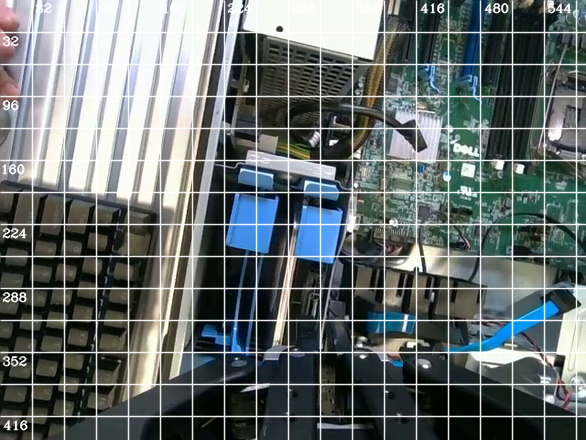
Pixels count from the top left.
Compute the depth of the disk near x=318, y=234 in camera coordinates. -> 17.5cm
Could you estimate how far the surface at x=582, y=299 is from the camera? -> 25.6cm
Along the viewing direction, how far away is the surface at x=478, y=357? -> 25.0cm
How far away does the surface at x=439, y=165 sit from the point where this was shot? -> 32.1cm
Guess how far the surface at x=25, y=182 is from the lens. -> 30.3cm
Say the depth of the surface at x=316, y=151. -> 24.3cm
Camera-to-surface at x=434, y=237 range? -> 32.7cm
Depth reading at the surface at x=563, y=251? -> 34.0cm
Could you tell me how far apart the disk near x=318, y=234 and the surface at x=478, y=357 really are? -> 16.6cm
